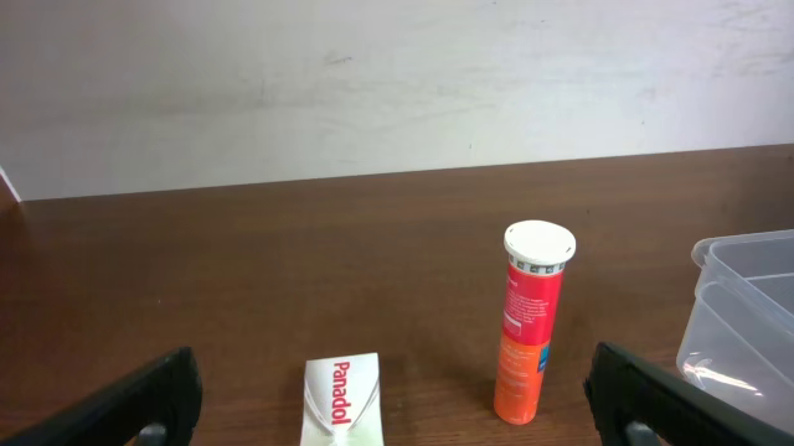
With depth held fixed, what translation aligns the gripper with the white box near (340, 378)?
Left 3.7 centimeters, down 13.4 centimeters

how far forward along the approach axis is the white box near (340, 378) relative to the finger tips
12.0 centimeters

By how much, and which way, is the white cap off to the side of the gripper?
Right 7.1 centimeters

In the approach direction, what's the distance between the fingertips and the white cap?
10.5 centimeters

